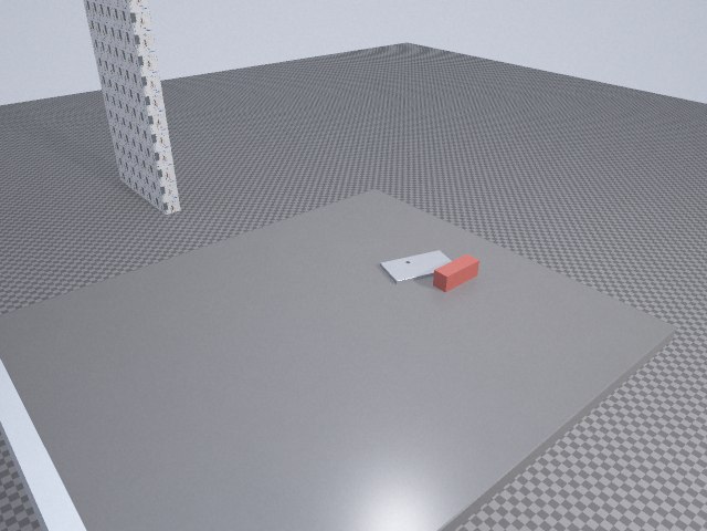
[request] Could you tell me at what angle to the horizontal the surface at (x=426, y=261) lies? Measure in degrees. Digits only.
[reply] 0
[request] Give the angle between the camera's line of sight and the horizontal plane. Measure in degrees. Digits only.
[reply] 31
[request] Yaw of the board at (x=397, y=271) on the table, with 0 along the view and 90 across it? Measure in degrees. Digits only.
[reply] 66
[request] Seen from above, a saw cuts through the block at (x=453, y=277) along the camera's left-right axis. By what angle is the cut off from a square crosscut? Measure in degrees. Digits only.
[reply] 49
